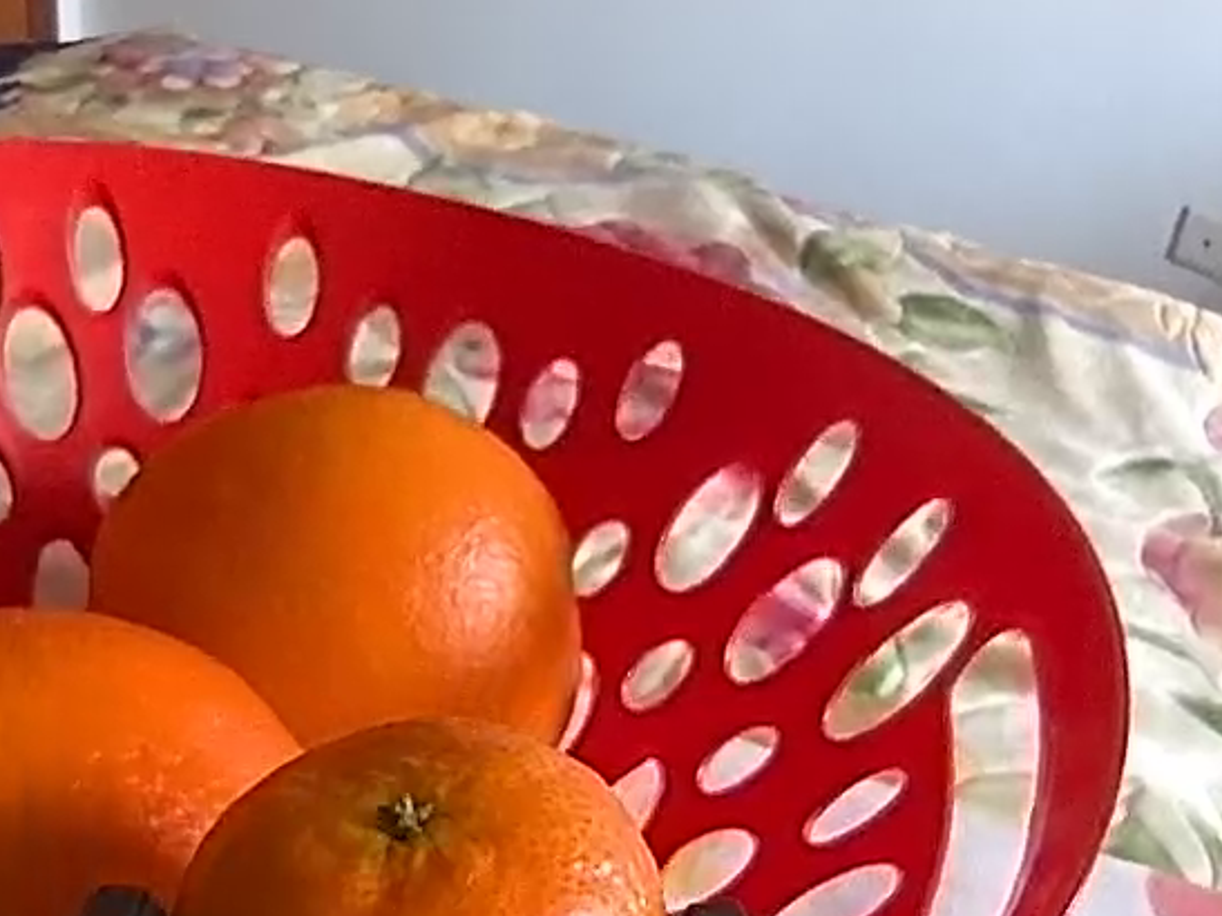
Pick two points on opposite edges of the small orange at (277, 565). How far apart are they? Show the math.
Real size: about 7.9 cm
Edges: (91, 571), (569, 558)
Size in the image = sqrt((569 - 91)^2 + (571 - 558)^2) = 478 px
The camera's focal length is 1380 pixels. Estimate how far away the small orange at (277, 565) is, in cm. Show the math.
Depth = focal length * real size / size in the image = 1380 * 7.9 / 478 = 22.8 cm
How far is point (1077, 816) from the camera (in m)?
0.134
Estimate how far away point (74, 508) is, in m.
0.277
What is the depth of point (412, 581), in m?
0.208
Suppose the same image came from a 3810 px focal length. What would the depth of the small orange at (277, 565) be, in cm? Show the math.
Depth = focal length * real size / size in the image = 3810 * 7.9 / 478 = 63.0 cm
